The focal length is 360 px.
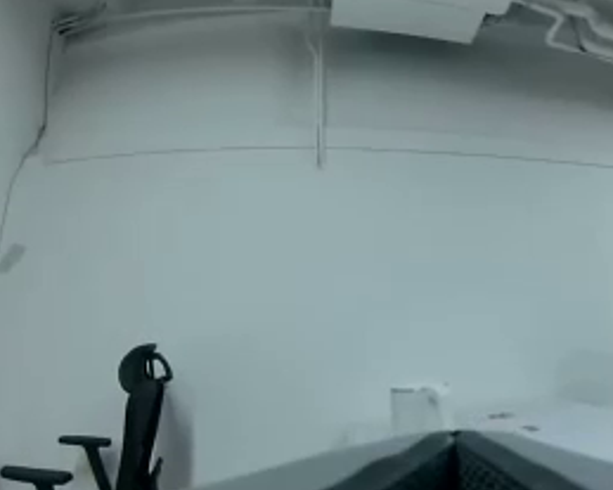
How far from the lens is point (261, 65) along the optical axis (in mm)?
1963

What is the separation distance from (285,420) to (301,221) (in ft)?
2.875

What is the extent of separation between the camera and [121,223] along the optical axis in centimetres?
178.3

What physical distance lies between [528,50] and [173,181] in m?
2.278

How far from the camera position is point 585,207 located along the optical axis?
5.195 ft

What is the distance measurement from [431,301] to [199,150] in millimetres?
1347

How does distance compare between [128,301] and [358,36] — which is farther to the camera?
[358,36]

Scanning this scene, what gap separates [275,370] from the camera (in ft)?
5.041

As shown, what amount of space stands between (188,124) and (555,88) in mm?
2180

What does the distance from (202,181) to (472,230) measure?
1.330 metres

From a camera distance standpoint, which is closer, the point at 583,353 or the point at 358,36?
the point at 583,353

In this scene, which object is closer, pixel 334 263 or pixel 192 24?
pixel 334 263

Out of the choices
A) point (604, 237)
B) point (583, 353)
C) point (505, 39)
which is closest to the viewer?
point (583, 353)

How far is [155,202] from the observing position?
1795 mm

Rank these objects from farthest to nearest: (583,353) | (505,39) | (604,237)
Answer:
(505,39) > (604,237) > (583,353)

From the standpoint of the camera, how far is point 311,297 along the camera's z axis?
160.5cm

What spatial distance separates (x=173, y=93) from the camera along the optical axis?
1.953m

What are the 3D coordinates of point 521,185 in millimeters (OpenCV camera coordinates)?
(1120, -339, 1653)

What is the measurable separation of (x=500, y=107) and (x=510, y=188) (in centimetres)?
53.5

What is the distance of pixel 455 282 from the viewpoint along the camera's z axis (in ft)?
5.094

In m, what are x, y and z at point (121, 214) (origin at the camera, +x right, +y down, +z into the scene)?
(-0.900, -0.149, 1.796)

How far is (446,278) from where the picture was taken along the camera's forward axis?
5.135ft

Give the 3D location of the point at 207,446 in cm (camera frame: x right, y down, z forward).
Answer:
(-46.8, 83.5, 147.9)
